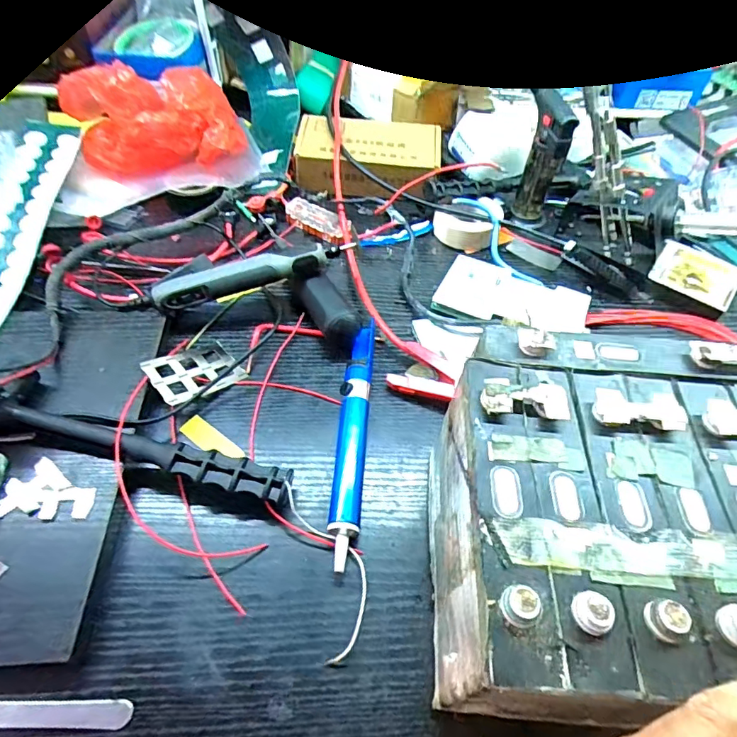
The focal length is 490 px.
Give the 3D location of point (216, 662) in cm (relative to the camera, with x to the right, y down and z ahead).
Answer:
(-7.9, 15.3, 25.7)

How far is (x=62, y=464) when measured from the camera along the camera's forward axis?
0.307 meters

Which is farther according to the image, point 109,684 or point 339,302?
point 339,302

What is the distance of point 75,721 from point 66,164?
459 millimetres

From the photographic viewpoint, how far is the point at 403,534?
1.002 ft

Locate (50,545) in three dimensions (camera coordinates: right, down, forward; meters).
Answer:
(-0.176, 0.098, 0.272)

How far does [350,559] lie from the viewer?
0.291 meters

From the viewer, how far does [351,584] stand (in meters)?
0.287

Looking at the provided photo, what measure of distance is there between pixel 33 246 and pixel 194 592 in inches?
12.89

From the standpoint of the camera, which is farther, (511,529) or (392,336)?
(392,336)

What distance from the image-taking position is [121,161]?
18.96 inches

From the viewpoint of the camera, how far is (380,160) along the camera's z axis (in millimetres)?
503

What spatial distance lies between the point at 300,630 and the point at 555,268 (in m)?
0.384

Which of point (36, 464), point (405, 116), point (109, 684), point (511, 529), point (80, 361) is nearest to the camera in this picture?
point (511, 529)

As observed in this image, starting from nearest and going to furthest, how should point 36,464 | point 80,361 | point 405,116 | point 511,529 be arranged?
point 511,529 → point 36,464 → point 80,361 → point 405,116

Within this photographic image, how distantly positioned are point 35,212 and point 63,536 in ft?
0.970

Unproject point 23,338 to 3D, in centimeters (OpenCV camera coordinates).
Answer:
(-27.1, -2.4, 38.6)

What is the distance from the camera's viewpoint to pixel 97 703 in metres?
0.243

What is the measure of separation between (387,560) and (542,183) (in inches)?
15.25

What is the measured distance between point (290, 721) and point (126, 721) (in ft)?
0.262

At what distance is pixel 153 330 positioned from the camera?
1.203ft

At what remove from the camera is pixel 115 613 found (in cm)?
27.0

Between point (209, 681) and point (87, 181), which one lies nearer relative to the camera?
point (209, 681)
